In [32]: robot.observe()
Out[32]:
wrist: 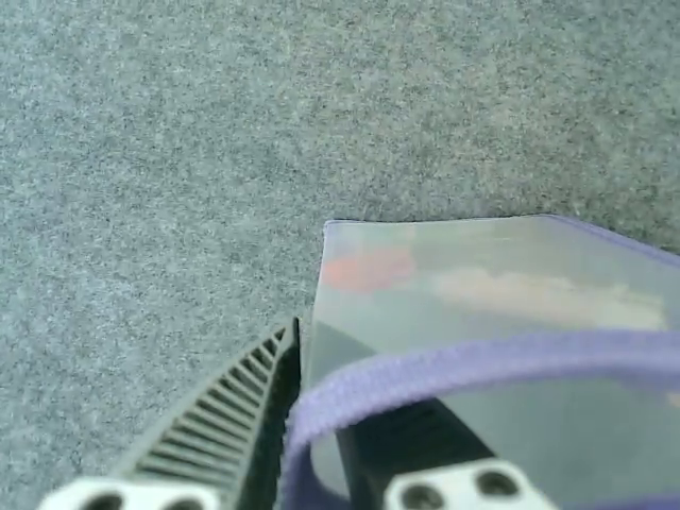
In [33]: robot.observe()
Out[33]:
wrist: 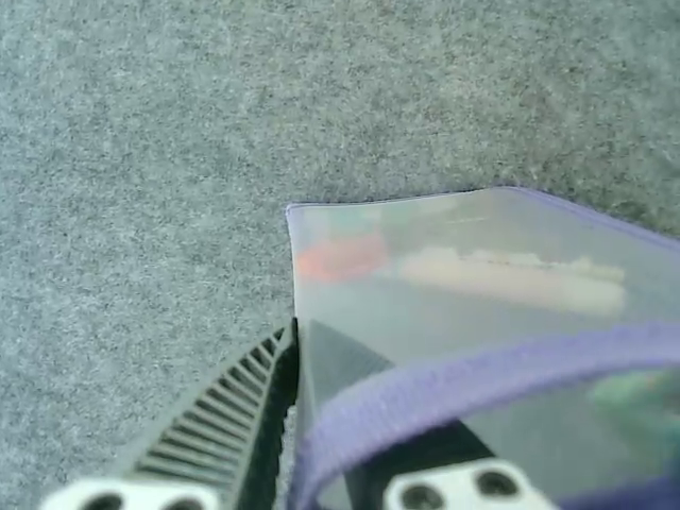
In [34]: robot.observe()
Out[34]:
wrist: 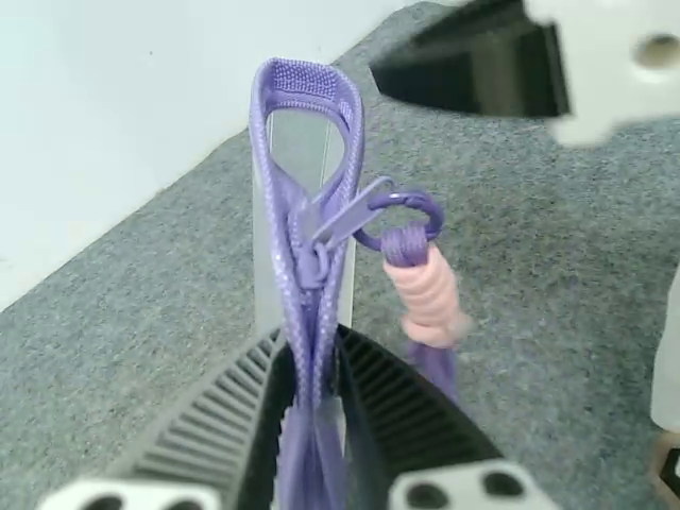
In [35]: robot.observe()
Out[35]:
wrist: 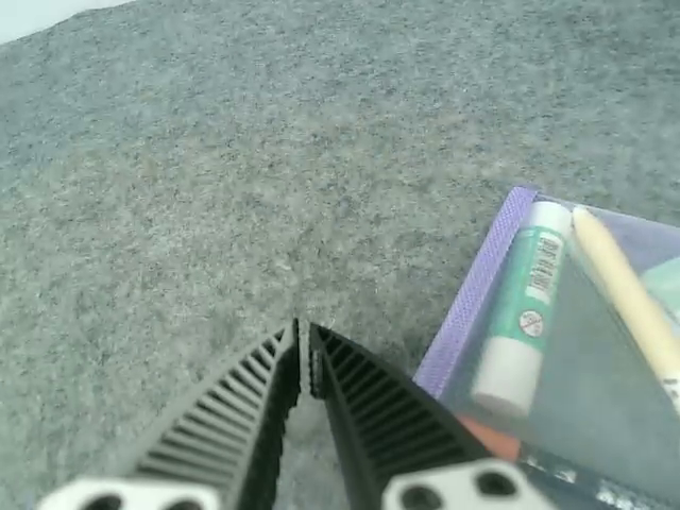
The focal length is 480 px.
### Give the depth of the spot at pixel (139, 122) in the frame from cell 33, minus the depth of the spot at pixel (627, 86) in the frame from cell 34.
19.1 centimetres

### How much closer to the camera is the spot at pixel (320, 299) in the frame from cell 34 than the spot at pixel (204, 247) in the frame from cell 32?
15.2 centimetres

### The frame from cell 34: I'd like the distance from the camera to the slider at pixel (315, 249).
13.0 centimetres

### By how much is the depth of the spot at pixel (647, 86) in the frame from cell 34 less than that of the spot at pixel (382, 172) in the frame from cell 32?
18.5 centimetres

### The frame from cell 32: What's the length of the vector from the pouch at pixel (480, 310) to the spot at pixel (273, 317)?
11.3 centimetres

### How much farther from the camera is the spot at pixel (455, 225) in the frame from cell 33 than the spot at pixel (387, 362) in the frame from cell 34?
15.3 centimetres

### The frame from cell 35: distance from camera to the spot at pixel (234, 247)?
23.2 centimetres

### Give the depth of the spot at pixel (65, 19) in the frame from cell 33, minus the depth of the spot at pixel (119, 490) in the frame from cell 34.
22.7 centimetres

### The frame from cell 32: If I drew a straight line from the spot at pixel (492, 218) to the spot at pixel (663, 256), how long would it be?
9.1 centimetres

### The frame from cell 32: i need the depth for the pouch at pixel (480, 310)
25.2 centimetres

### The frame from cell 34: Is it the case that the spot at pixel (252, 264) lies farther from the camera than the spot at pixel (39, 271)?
no

